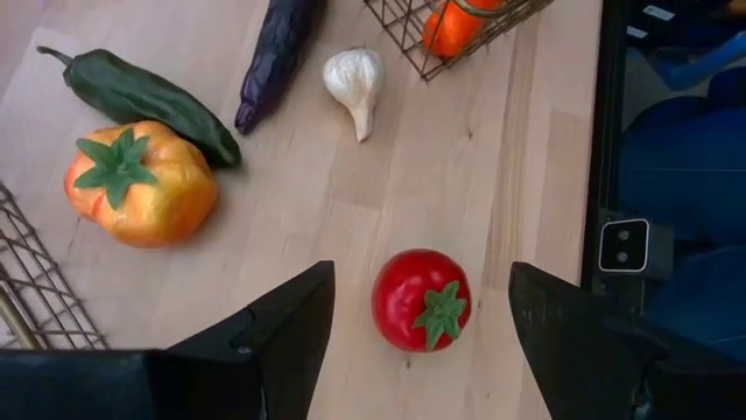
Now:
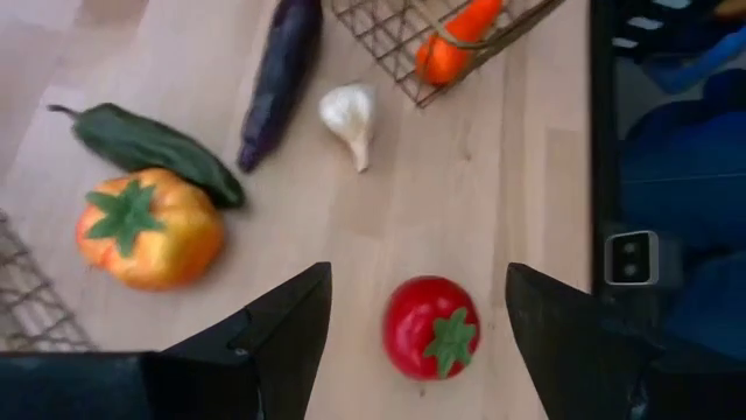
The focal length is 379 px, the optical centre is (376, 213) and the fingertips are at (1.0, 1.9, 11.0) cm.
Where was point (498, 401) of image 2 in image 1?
[483, 377]
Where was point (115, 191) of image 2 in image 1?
[107, 141]
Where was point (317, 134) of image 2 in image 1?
[319, 99]
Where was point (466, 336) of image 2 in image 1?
[457, 310]
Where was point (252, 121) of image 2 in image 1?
[252, 81]
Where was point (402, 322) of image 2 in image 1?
[394, 293]
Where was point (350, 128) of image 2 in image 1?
[352, 95]
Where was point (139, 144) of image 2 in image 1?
[133, 94]
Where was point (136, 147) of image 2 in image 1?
[130, 98]
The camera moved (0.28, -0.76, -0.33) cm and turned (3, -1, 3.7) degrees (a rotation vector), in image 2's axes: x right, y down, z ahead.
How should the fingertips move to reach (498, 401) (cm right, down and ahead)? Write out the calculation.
Match in image 1: (483, 377)
Lens distortion: small
Without the rotation = (483, 377) rotated by (-3, 1, -3.7) degrees = (504, 394)
Shift in y = 394 - 401 = -7 px, too small to triangulate
Depth by eye ≈ 30.1 cm
Right of the camera ≈ 9.8 cm
Down from the camera ≈ 15.1 cm
Offset = (right, down, depth) - fingertips = (9.8, 15.1, 30.1) - (1.0, 1.9, 11.0) = (8.8, 13.2, 19.1) cm
If I closed now, would that point be between the fingertips? no
